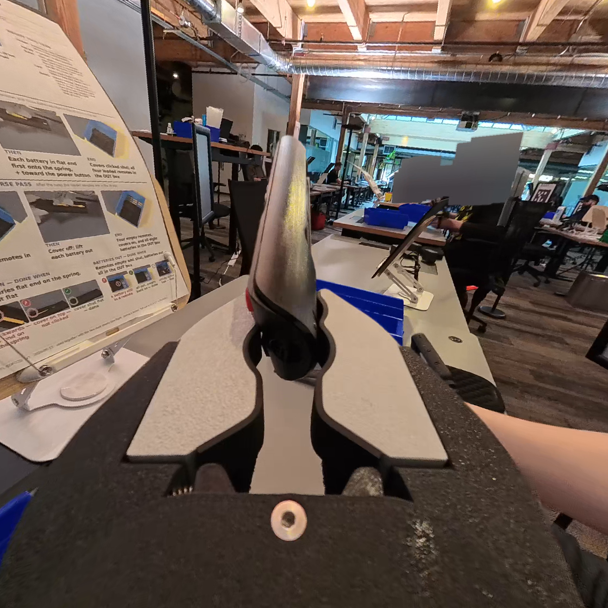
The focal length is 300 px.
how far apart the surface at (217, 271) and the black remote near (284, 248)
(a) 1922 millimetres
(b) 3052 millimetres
(b)
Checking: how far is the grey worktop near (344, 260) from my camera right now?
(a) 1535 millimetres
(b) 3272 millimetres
(a)
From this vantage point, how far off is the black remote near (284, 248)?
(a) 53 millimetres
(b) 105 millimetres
(b)
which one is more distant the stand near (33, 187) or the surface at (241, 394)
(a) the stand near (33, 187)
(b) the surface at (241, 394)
(a)
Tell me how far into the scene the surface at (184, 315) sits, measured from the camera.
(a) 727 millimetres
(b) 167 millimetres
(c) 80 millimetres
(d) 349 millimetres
(a)
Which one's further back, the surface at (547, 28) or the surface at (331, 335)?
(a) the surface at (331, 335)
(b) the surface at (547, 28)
(b)
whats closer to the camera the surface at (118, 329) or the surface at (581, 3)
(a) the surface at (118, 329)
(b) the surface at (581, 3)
(a)
